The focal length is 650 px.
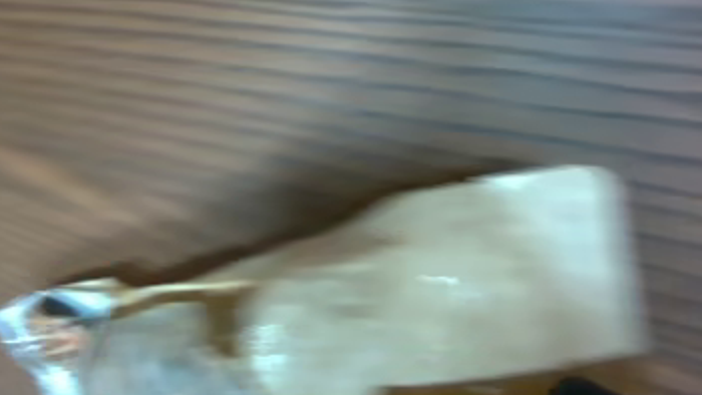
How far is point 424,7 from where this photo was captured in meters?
0.22

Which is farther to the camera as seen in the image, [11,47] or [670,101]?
[11,47]

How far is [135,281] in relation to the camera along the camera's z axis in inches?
9.87

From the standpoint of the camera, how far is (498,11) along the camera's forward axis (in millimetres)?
219

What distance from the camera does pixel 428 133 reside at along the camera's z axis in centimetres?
22.8

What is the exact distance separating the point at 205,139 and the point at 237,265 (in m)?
0.05

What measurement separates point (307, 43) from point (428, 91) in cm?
4.4

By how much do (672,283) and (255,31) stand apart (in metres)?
0.16

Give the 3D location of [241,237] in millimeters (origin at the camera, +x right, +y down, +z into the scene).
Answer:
(-41, 15, 243)

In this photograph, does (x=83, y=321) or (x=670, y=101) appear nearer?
(x=670, y=101)

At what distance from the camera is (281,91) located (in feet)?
0.76

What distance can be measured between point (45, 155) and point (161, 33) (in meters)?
0.07

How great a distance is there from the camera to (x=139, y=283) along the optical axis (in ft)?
0.82

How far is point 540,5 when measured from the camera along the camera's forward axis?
0.22 metres

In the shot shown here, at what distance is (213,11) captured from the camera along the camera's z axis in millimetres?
230

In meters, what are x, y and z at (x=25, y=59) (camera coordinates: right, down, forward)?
(-0.130, -0.056, 0.241)

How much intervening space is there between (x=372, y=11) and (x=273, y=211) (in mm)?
79

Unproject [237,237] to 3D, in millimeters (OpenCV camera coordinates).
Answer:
(-43, 15, 243)

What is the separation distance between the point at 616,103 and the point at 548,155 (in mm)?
25

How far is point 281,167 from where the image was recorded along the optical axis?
23.6 centimetres

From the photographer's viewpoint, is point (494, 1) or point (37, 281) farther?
point (37, 281)
